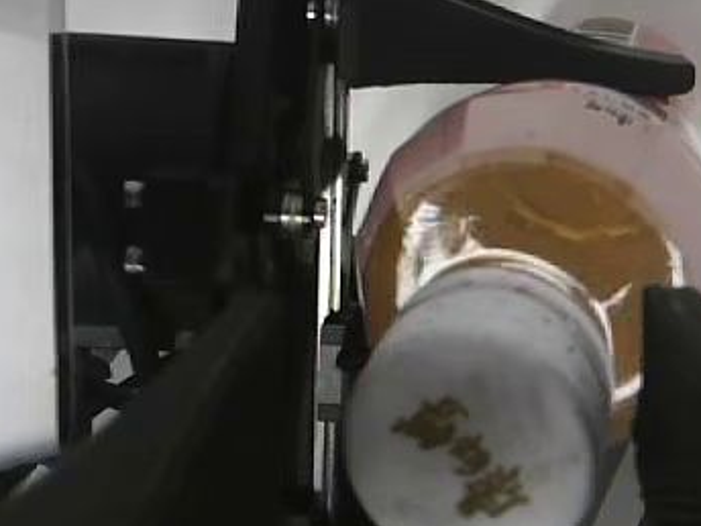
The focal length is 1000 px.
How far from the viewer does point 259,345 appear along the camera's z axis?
0.355 feet

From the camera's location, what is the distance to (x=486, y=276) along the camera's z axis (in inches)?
4.76

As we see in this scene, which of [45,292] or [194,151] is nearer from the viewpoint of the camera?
[45,292]

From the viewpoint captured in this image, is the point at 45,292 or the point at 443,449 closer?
the point at 443,449

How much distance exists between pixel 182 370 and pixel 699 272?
81 mm

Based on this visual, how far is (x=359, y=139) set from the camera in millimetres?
345

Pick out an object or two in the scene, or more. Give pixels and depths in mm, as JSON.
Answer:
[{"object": "cap", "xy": [479, 439], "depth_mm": 109}]

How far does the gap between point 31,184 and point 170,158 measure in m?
0.05

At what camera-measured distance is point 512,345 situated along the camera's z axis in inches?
4.26

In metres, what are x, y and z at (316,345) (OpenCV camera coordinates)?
(-0.007, 0.017, 0.220)

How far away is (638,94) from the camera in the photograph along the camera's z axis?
18.8cm

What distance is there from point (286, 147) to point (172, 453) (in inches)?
4.36

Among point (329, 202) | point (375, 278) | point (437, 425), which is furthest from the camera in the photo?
point (329, 202)

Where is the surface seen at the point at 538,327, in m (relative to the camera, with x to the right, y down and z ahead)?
(0.021, 0.007, 0.111)

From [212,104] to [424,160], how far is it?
1.83 inches

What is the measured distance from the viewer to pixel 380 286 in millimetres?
155

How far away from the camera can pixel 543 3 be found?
0.31m

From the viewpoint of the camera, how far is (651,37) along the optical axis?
283 millimetres
